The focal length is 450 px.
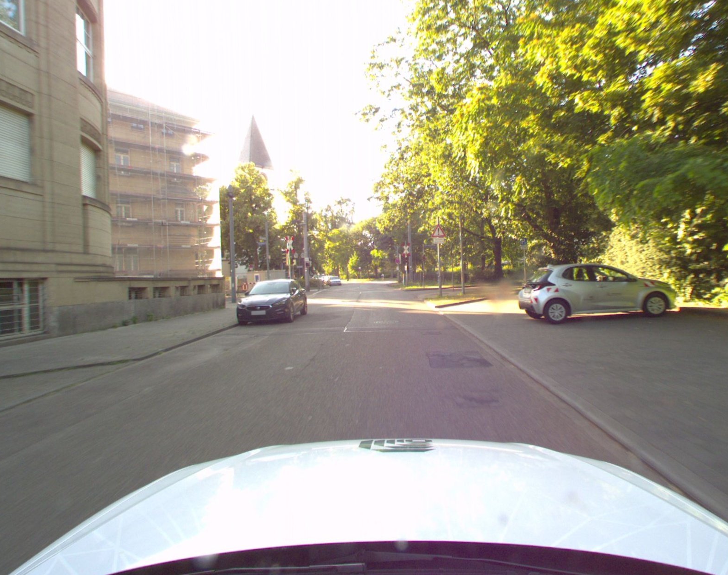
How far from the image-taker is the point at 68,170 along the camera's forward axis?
501 inches

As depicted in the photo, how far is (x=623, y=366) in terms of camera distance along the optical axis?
20.4 ft

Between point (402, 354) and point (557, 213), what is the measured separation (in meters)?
19.6

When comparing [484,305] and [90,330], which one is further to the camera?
[484,305]

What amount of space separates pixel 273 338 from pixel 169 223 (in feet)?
98.6

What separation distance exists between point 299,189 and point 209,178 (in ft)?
75.9

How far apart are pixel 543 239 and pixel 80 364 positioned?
74.7 feet

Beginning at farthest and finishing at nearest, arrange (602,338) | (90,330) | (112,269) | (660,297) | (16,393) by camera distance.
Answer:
(112,269), (90,330), (660,297), (602,338), (16,393)

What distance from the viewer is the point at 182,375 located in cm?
747

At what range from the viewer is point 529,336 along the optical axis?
952 cm

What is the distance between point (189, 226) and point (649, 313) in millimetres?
35833

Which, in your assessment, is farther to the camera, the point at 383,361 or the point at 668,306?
the point at 668,306

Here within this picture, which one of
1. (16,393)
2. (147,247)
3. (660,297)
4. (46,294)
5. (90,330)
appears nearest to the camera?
(16,393)

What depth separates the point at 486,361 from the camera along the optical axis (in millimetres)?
7563

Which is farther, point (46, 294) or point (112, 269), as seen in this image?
point (112, 269)

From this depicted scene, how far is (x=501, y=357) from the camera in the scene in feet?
25.5

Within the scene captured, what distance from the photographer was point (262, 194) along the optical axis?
60942mm

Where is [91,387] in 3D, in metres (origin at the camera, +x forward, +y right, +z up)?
(7.08, -4.08, -1.48)

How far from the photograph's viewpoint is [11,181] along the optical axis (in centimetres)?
1116

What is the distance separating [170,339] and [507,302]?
13.0m

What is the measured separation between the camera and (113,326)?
14233 millimetres

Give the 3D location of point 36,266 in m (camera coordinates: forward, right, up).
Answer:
(11.62, -8.08, 0.55)

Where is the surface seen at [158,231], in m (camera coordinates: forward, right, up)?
(38.30, -17.03, 4.66)
